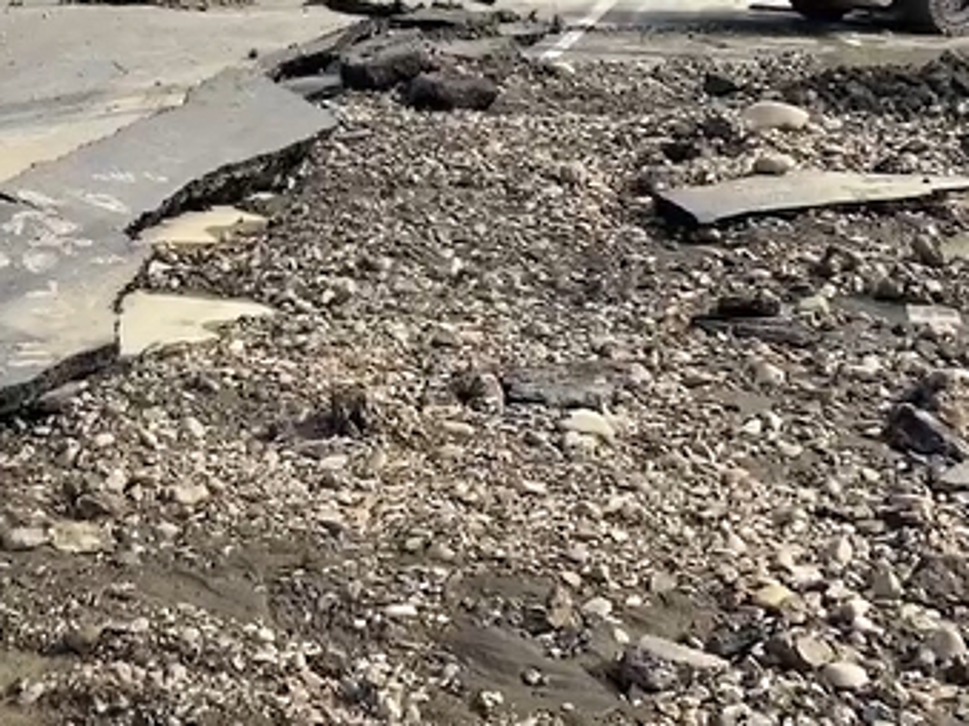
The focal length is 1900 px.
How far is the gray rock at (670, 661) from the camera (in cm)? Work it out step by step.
Edge pixels: (627, 645), (725, 673)
Physical size ~ 21.7 cm
Size in the image = sqrt((725 - 627)**2 + (673 - 645)**2) = 102 px
Distance = focal length * physical size / size in the image = 1900 * 21.7 / 102 = 404.2 cm
